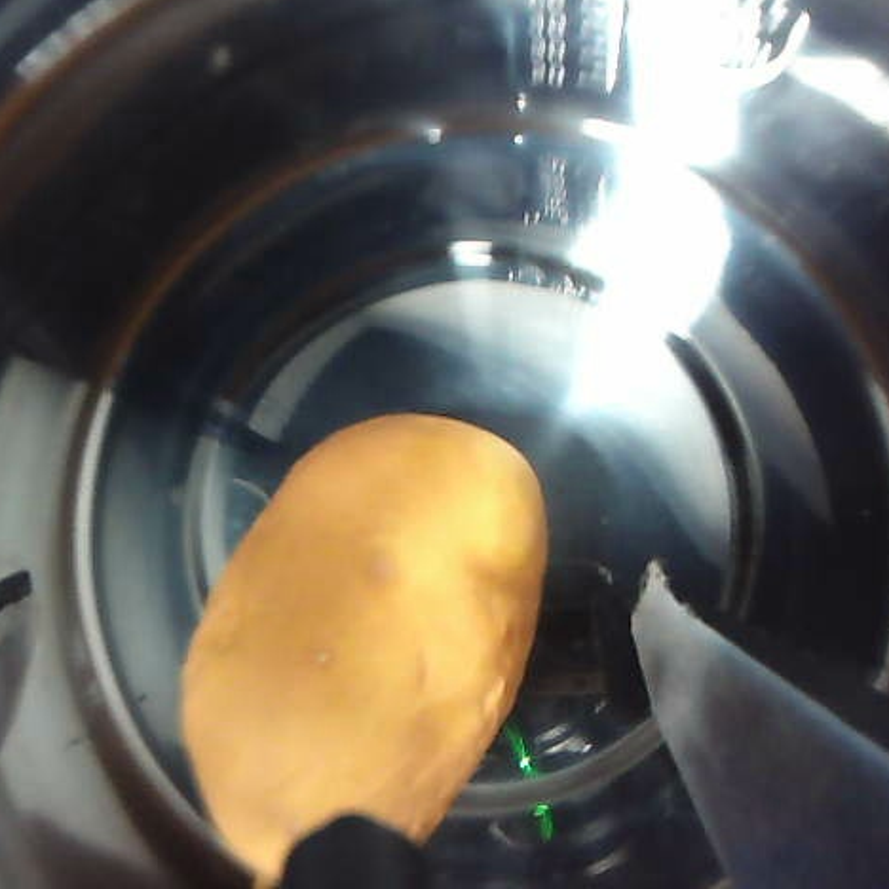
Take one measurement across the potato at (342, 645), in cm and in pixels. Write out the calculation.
Real size ~ 5.6 cm
Edges: (216, 586), (505, 721)
Size in the image = sqrt((505 - 216)**2 + (721 - 586)**2) = 319 px
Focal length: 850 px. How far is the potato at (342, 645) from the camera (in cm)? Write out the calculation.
Depth = focal length * real size / size in the image = 850 * 5.6 / 319 = 14.9 cm
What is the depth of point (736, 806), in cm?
10.6
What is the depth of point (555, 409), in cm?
21.5
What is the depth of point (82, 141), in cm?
17.0
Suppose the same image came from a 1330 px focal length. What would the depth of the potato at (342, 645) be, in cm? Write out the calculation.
Depth = focal length * real size / size in the image = 1330 * 5.6 / 319 = 23.3 cm
